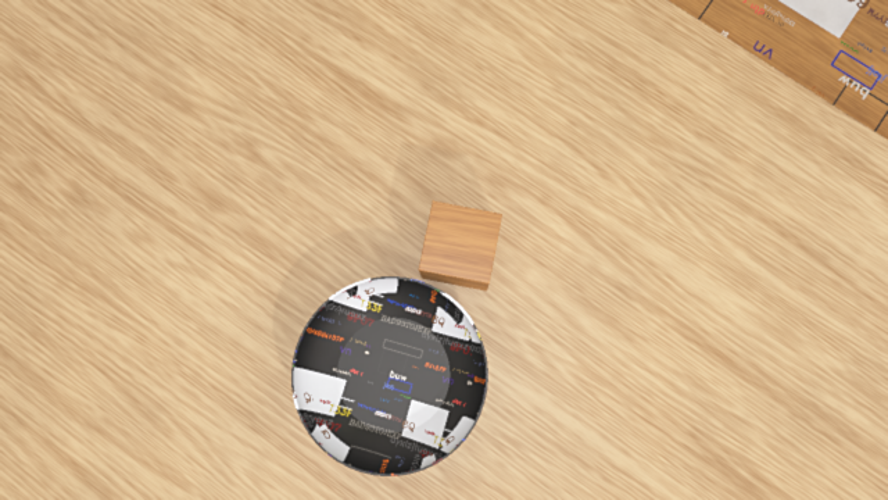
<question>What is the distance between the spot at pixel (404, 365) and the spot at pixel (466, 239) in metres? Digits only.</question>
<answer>0.09</answer>
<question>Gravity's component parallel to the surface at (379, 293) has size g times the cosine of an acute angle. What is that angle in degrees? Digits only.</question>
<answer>41</answer>
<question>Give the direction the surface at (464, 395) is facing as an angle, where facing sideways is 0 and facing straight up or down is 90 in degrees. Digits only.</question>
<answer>49</answer>
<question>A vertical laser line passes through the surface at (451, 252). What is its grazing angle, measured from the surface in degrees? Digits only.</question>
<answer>90</answer>
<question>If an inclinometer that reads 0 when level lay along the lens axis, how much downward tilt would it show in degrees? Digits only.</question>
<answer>81</answer>
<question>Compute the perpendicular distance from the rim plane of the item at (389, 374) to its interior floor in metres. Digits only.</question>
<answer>0.03</answer>
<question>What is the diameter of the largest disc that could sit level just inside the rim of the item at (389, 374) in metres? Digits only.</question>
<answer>0.12</answer>
